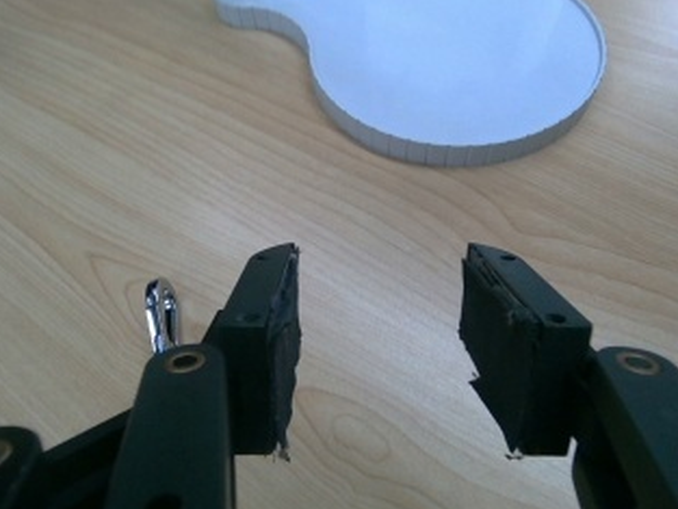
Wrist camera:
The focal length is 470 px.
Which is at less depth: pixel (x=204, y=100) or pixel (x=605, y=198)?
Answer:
Pixel (x=605, y=198) is closer.
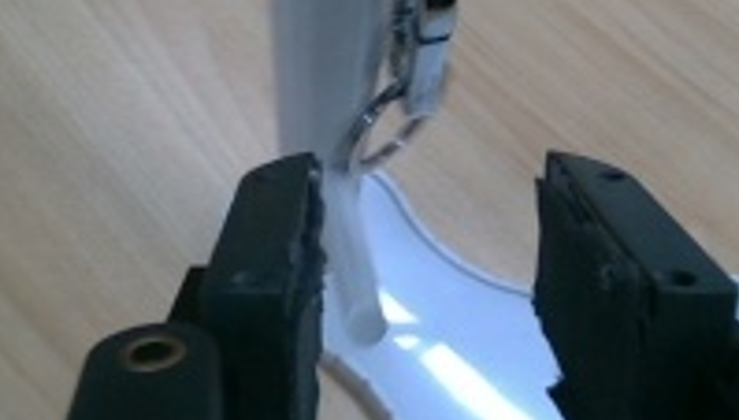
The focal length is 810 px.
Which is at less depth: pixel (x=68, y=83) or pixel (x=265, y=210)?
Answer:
Pixel (x=265, y=210) is closer.
